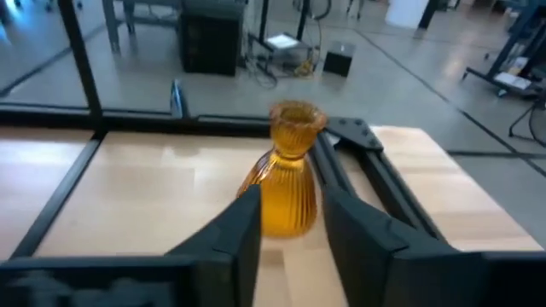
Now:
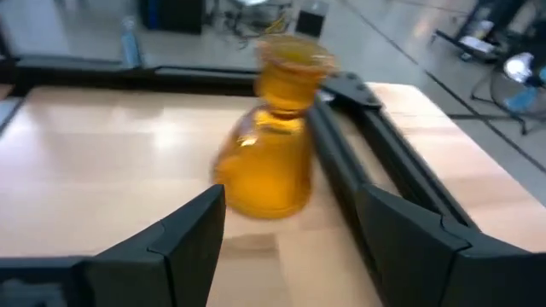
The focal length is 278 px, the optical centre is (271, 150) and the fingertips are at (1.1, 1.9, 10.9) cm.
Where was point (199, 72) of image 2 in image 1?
[230, 119]
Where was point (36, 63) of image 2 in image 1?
[111, 115]
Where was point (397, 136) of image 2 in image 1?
[392, 174]
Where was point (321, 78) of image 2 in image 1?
[315, 132]
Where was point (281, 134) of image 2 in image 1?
[289, 171]
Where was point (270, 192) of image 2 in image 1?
[281, 216]
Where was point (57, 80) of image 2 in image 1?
[124, 127]
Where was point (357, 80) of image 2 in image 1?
[363, 126]
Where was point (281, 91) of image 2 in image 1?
[286, 141]
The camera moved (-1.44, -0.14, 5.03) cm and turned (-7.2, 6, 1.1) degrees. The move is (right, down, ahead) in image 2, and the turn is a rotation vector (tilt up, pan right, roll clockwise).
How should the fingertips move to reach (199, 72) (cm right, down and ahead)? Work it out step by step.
Same point in image 1: (230, 119)
Lens distortion: small, but the shift is too small to rely on once the turn is undone
Depth ≈ 24.0 cm
Right of the camera = (x − centre x) × depth / focal length = (199 − 271) × 24.0 / 278 = -6.2 cm
Down from the camera = (y − centre y) × depth / focal length = (72 − 150) × 24.0 / 278 = -6.7 cm
From the fingertips = (right, down, depth) − fingertips = (-6.2, -6.7, 24.0) − (1.1, 1.9, 10.9) = (-7.3, -8.6, 13.1) cm
Between the fingers? no
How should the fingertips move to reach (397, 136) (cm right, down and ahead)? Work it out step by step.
Same point in image 1: (392, 174)
Lens distortion: small
With the camera's turn undone = (392, 174) rotated by (7.2, -6, -1.1) degrees = (359, 137)
Disparity in x = 359 − 397 = -38 px
Pixels from centre = 359 − 271 = 88 px
Depth = (focal length × move right − pixels from centre × move ahead) / disparity = (278 × (-1.44) − 88 × 5.03) / (-38) = (-400.32 − 442.64) / (-38) = -842.96 / (-38) = 22.2 cm
Right of the camera = (x − centre x) × depth / focal length = (397 − 271) × 22.2 / 278 = 10.1 cm
Down from the camera = (y − centre y) × depth / focal length = (136 − 150) × 22.2 / 278 = -1.1 cm
From the fingertips = (right, down, depth) − fingertips = (10.1, -1.1, 22.2) − (1.1, 1.9, 10.9) = (9.0, -3.0, 11.3) cm
Between the fingers? no
